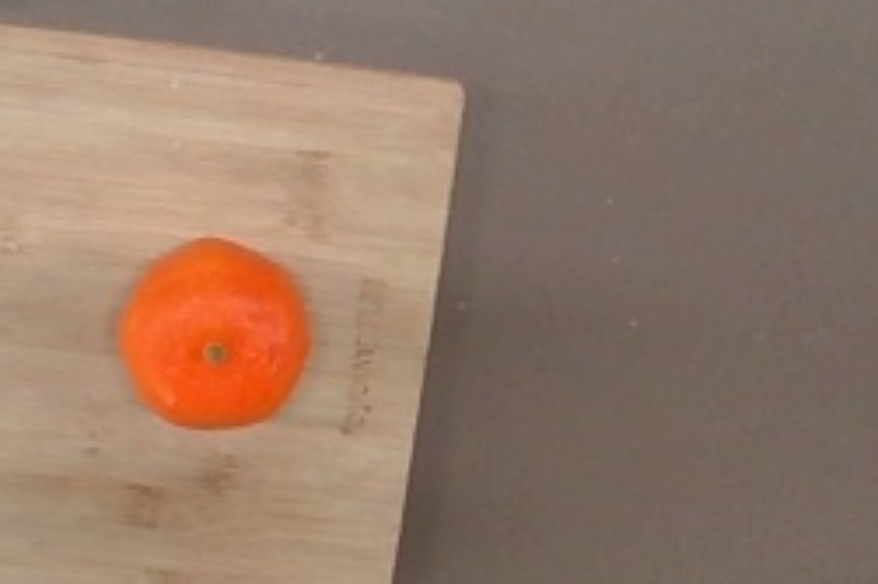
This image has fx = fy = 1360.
**Question:** Where would the orange seen at <215, 337> land, bottom or top, once the image is given a quarter-turn counterclockwise?
**Answer:** bottom

**Question:** Suppose the lens faces north horizontally: is the orange seen at <215, 337> more to the west or east of the image centre?
**Answer:** west

